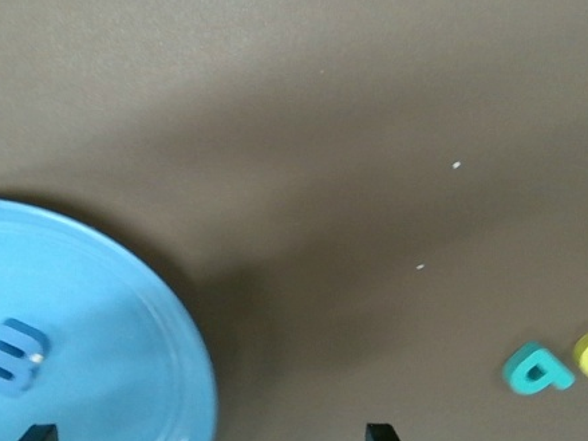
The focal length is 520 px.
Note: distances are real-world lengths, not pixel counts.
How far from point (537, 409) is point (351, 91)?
19.9cm

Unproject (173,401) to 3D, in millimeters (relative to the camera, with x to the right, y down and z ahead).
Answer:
(-59, 88, 246)

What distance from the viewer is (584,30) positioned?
9.22 inches

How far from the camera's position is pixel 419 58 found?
229mm

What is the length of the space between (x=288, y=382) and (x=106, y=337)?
0.095 m

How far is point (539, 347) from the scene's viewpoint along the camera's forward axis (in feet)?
0.889

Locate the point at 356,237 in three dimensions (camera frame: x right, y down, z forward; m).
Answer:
(0.029, 0.008, 0.248)

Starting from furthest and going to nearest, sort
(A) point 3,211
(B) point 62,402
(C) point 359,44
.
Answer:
(B) point 62,402, (C) point 359,44, (A) point 3,211

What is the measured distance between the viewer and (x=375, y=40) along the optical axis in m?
0.224

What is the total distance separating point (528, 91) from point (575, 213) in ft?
0.211

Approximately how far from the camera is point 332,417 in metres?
0.274

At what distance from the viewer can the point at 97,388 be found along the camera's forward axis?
9.64 inches

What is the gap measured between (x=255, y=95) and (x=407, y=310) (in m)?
0.128

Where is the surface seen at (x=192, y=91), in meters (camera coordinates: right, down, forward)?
(-0.044, -0.055, 0.220)

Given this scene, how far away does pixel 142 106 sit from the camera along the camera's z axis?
0.719ft

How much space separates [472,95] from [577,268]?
10.4 centimetres

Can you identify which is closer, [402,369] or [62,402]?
[62,402]

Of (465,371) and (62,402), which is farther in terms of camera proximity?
(465,371)

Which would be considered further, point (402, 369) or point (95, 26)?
point (402, 369)

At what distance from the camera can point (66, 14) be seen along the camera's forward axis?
206 mm

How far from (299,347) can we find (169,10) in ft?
0.547

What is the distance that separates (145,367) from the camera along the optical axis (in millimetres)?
243

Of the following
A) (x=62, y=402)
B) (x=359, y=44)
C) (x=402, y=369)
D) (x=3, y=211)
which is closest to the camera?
(x=3, y=211)
